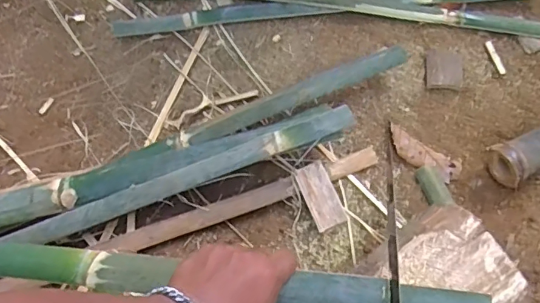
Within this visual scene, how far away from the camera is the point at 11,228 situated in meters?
0.602

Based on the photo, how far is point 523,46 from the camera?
2.395 ft

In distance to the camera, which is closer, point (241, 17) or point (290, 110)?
point (290, 110)

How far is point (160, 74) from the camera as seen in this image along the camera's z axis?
28.63 inches

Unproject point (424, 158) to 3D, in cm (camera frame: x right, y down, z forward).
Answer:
(20.4, 0.9, 63.7)

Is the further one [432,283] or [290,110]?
[290,110]

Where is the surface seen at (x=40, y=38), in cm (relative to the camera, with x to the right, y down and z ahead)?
(-36.1, -17.8, 75.6)

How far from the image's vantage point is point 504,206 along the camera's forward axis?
61.0 cm

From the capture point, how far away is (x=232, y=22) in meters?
0.753

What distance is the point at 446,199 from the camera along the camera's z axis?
24.20 inches

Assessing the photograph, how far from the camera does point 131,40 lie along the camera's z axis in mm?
757

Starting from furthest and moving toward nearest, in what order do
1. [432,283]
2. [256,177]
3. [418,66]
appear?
[418,66] → [256,177] → [432,283]

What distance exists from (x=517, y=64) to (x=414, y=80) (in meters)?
0.158

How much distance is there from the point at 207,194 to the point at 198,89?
16.3 centimetres

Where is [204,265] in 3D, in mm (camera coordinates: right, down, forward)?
(-61, 106, 445)

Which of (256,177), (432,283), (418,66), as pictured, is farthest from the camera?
(418,66)

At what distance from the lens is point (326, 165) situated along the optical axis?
25.21 inches

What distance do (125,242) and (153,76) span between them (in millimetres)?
259

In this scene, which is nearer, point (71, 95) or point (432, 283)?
point (432, 283)

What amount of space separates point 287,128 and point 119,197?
0.738 ft

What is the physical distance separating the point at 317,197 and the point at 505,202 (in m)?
0.239

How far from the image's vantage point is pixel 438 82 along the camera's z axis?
683 mm

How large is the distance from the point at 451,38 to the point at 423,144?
0.191m
